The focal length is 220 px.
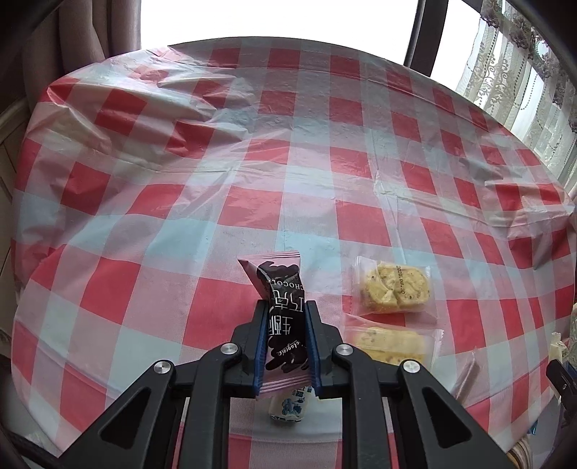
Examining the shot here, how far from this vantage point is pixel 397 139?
11.70 inches

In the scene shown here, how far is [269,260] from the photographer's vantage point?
0.127m

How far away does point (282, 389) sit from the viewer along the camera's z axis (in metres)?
0.091

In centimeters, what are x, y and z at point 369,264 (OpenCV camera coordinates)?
(6.9, 1.2, 17.2)

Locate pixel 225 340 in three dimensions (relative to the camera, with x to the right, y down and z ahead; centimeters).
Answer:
(-4.0, 6.2, 14.0)

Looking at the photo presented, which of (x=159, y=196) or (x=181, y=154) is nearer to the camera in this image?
(x=159, y=196)

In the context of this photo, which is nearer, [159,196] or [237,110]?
[159,196]

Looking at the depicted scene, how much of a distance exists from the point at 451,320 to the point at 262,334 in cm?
18.2

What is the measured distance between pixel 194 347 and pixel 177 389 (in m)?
0.079

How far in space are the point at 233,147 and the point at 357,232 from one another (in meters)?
0.199

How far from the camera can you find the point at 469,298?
173 millimetres

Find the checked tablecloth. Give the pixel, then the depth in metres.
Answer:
[289, 180], 0.244 metres

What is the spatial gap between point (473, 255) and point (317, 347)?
0.265m

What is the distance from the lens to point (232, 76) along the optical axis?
29.5 cm

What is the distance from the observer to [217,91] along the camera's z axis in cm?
28.3

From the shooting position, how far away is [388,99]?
301 mm

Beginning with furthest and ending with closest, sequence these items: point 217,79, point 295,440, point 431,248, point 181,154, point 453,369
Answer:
point 217,79
point 181,154
point 431,248
point 453,369
point 295,440

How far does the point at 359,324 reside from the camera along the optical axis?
0.474ft
